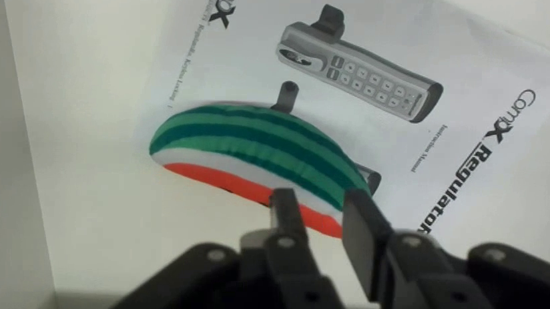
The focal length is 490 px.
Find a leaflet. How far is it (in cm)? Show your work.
Pixel: (399, 38)
Edge pixels: (171, 19), (499, 170)
Apparent span = √((499 - 171)² + (170 - 19)²) = 361 px
True span ≈ 21.5 cm
Distance from the camera = focal length · true span / apparent span = 490 · 21.5 / 361 = 29.2 cm
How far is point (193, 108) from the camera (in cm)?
29.6
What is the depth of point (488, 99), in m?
0.28
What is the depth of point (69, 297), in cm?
37.2
